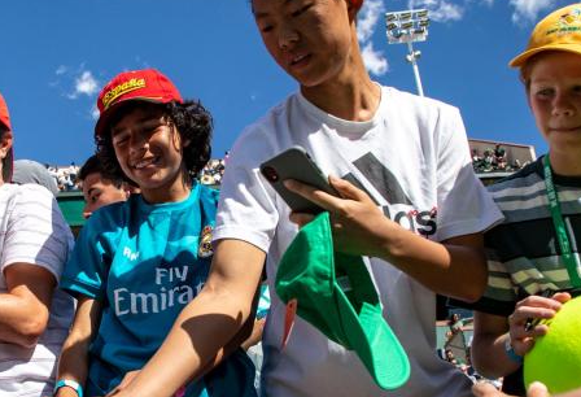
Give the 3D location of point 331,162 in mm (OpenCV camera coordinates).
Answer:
(127, -114, 2483)

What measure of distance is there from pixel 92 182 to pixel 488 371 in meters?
2.74

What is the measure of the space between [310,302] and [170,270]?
0.93m

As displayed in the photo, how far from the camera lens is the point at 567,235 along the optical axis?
244 centimetres

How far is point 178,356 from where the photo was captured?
1.92 metres

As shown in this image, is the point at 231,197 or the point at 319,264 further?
the point at 231,197

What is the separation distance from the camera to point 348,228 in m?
1.97

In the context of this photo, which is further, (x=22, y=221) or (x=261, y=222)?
(x=22, y=221)

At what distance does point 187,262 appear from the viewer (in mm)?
2668

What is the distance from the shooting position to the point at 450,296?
2370mm

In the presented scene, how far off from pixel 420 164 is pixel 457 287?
1.56 ft

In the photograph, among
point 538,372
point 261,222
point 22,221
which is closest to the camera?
point 538,372

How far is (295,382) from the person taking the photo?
7.44ft

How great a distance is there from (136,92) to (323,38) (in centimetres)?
84

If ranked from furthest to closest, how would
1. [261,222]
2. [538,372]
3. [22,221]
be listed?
1. [22,221]
2. [261,222]
3. [538,372]

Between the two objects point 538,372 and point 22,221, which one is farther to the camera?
point 22,221

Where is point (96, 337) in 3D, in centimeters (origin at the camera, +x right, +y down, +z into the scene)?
(-72, 52, 258)

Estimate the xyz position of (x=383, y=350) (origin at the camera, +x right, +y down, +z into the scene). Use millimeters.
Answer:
(231, 388, 1867)

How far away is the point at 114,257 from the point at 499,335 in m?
1.38

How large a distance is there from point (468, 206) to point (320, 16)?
0.78 metres

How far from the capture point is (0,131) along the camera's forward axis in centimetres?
322

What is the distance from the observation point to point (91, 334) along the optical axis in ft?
8.43

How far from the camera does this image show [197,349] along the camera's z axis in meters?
1.98
